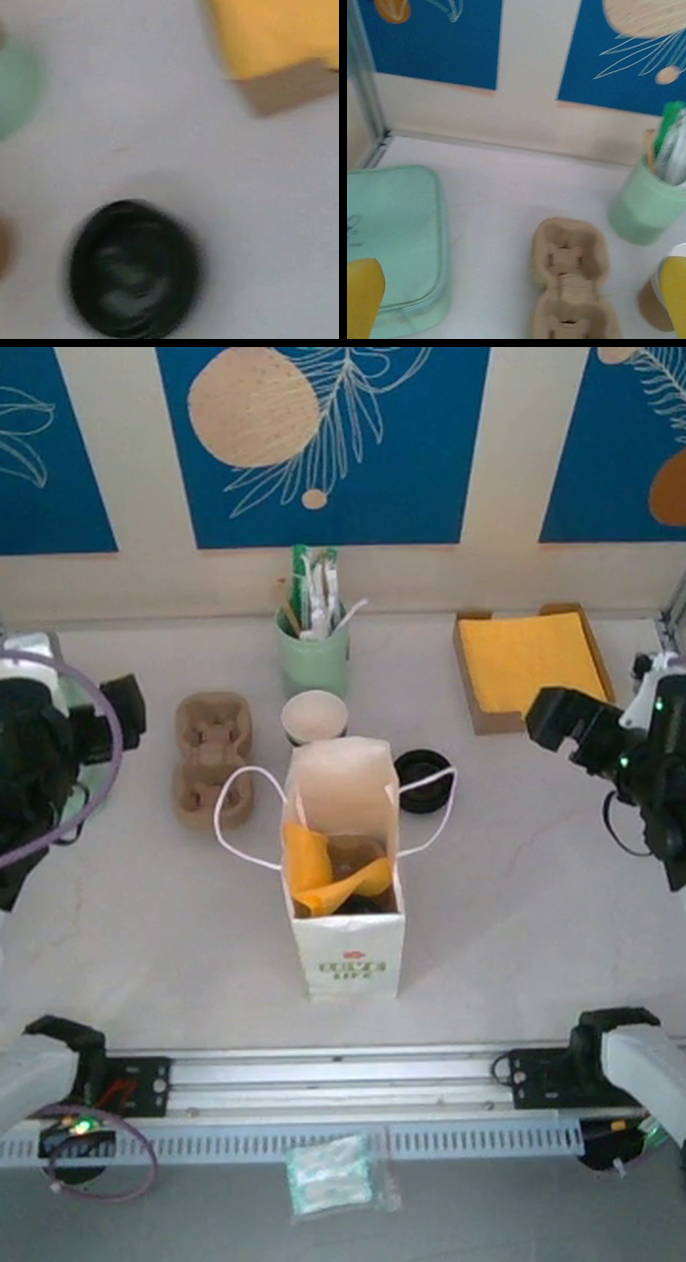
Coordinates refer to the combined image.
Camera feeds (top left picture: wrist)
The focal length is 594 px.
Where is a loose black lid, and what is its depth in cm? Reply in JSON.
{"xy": [134, 269], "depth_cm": 39.6}
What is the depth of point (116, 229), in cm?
40.9
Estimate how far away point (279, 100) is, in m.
0.417
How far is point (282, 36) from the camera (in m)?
0.415
